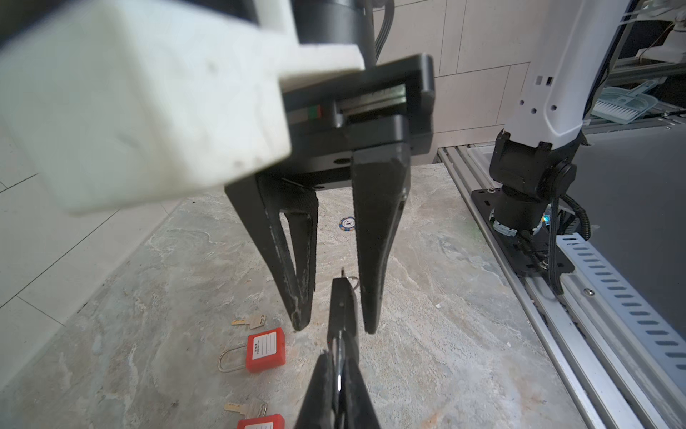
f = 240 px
Looking at the image, are the gripper's fingertips to the left or to the right of the key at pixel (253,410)? Answer: right
If the robot's other arm moved the red padlock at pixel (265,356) into line with this gripper, toward which side of the image would it move it? Answer: right
